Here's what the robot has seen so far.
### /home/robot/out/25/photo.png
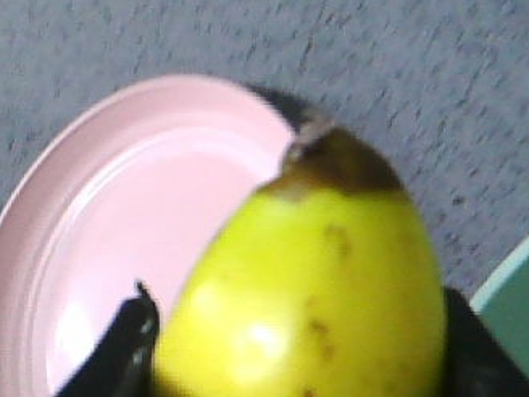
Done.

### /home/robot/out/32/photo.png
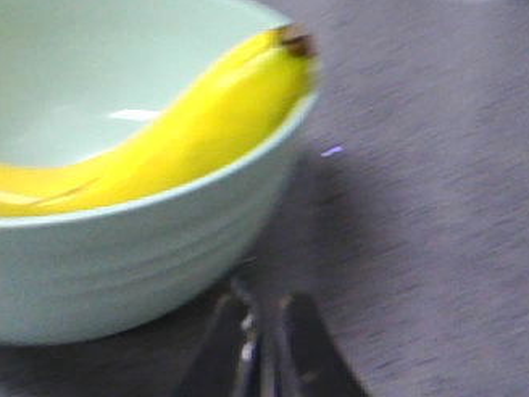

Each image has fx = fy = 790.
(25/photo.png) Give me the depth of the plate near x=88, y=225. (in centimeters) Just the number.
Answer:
38.5
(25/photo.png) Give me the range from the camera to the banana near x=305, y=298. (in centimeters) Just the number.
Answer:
8.4
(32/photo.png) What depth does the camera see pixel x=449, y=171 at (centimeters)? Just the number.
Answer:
41.7
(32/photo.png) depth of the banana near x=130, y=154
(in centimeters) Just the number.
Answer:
30.8
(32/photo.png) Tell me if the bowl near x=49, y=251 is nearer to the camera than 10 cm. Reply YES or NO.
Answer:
NO
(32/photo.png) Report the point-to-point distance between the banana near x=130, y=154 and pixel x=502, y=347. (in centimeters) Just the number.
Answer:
16.4
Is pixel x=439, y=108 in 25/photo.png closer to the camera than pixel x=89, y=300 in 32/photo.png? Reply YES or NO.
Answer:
NO
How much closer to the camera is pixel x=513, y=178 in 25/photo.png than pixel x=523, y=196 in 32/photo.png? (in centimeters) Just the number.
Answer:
11.6
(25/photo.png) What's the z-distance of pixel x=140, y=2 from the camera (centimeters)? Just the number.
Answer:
42.3
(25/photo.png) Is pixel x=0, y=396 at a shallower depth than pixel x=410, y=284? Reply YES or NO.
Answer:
NO
